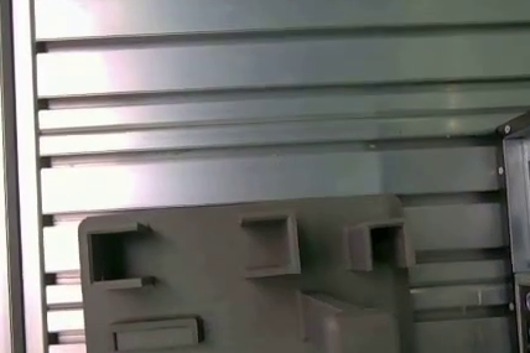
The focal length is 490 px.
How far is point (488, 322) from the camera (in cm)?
33.6
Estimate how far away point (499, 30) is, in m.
0.34
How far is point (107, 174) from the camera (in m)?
0.33
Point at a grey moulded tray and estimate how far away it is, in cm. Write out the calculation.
Location: (224, 311)
Edge pixels: (86, 350), (411, 333)
Size in pixels = sqrt((411 - 86)**2 + (350 - 333)**2) = 325 px
Real size ~ 21.6 cm
Distance = focal length * real size / size in pixels = 490 * 21.6 / 325 = 32.6 cm
